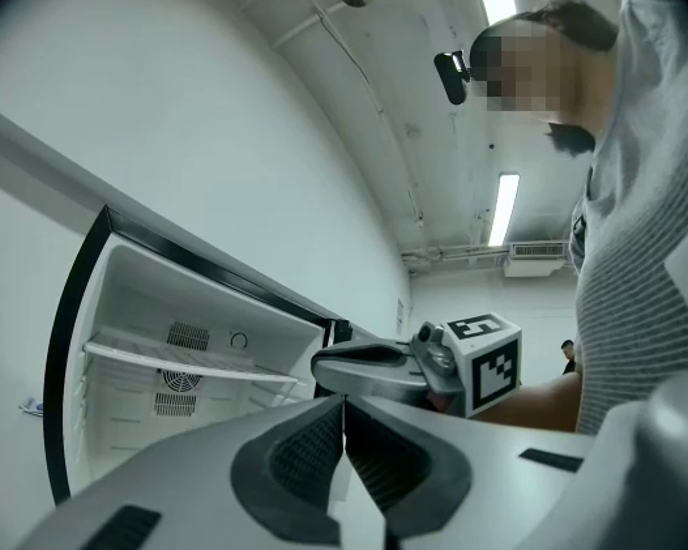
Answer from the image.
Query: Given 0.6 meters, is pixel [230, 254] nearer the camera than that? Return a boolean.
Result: False
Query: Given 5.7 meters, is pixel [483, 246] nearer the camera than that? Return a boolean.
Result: True
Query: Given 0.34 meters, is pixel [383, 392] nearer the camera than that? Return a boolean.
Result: True
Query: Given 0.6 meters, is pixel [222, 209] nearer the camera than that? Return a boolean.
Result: False
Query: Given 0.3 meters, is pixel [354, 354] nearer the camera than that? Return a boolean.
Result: True
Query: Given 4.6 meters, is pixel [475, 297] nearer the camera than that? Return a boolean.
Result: True
